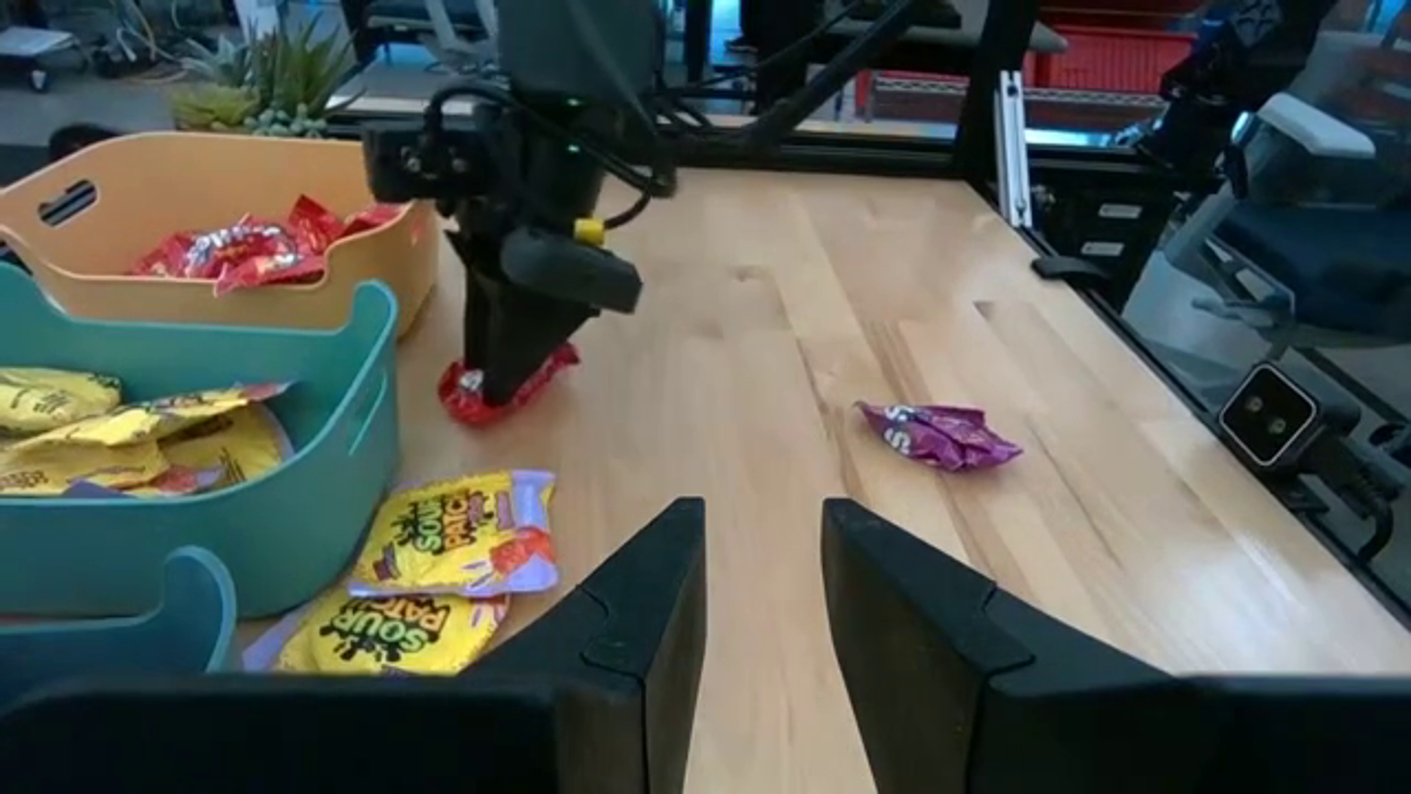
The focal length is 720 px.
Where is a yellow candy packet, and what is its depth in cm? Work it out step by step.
Location: (419, 636)
Edge pixels: (297, 630), (493, 636)
Apparent size = sqrt((493 - 297)^2 + (636 - 630)^2) = 196 px
Actual size: about 6.8 cm
Depth = focal length * actual size / apparent size = 720 * 6.8 / 196 = 25.0 cm
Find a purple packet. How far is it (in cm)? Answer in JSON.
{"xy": [938, 433], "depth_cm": 37.2}
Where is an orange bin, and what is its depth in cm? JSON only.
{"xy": [168, 184], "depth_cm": 45.7}
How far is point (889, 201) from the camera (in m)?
0.670
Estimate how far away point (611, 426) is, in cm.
37.9
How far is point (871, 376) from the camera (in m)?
0.437
